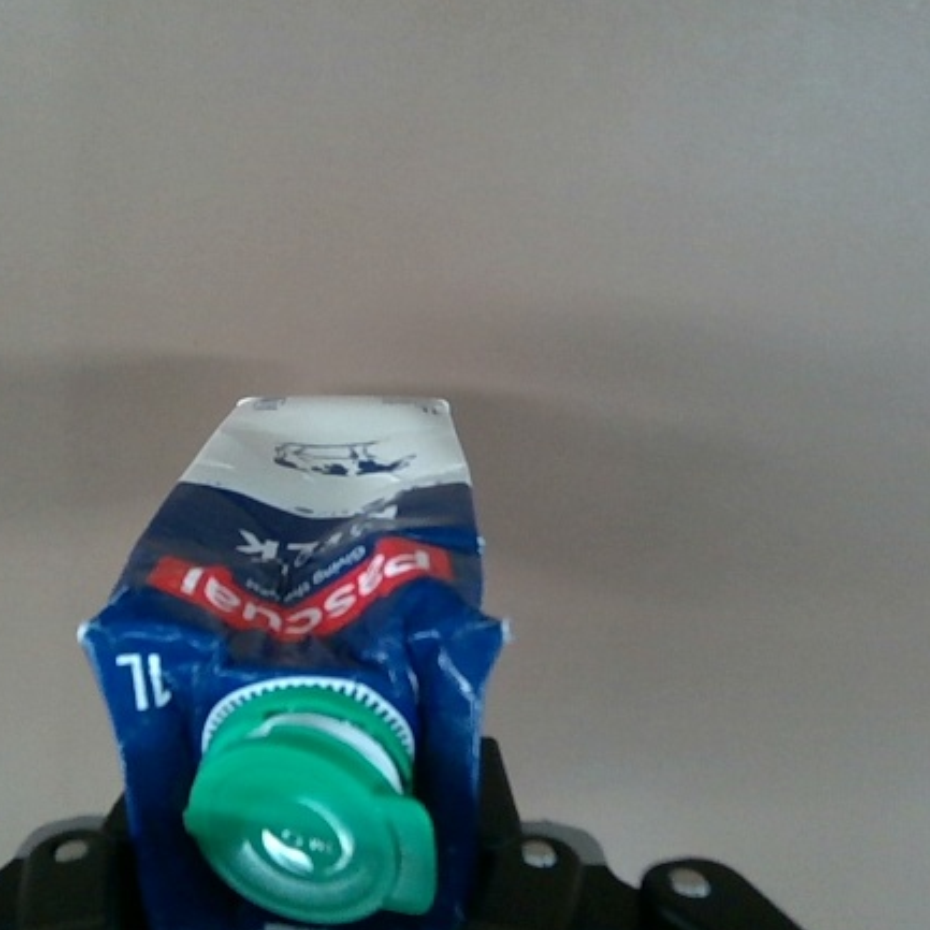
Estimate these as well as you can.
<question>For a two-finger grasp, how wide is the round green cap in inches?</question>
<answer>1.2 in</answer>
